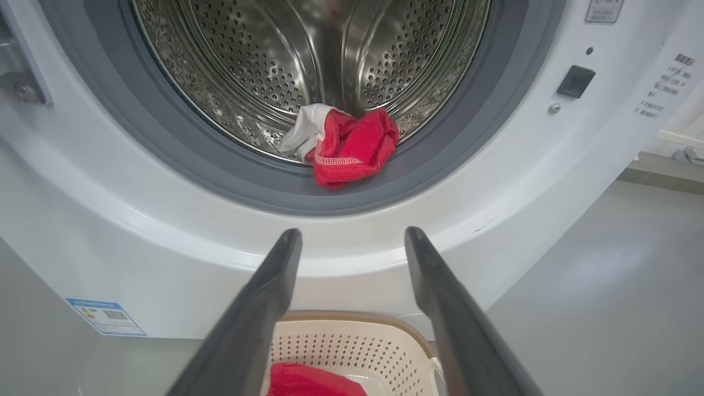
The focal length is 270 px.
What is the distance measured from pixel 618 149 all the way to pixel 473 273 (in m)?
0.19

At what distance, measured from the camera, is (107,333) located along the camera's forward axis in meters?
0.36

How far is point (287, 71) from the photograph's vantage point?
50.0cm

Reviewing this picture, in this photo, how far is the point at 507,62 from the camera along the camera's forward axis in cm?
18.5

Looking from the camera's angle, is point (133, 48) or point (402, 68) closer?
point (133, 48)

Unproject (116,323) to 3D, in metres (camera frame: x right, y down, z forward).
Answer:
(-0.319, 0.178, 0.346)

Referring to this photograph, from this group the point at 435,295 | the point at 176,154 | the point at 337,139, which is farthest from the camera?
the point at 337,139

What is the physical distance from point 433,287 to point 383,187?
0.18m

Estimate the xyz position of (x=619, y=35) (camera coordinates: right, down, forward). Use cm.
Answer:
(18.5, -10.8, 17.2)

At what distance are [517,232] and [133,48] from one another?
1.247 feet

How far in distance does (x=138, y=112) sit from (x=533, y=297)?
2.478ft

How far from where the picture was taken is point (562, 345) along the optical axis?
0.51 metres

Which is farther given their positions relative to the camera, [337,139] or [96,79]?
[337,139]

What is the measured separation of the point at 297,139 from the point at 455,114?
17.6 cm

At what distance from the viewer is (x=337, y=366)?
405 millimetres

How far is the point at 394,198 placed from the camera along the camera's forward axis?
0.851ft

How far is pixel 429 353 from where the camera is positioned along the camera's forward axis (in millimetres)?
324

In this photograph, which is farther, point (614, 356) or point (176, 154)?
point (614, 356)

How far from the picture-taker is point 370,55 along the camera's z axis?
0.48 m

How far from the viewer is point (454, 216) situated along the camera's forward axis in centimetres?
27.7

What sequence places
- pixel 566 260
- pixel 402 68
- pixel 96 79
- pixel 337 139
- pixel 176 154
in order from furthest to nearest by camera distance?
1. pixel 566 260
2. pixel 402 68
3. pixel 337 139
4. pixel 176 154
5. pixel 96 79

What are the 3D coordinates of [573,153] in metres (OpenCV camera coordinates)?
(0.189, -0.032, 0.222)

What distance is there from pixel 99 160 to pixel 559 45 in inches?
13.94
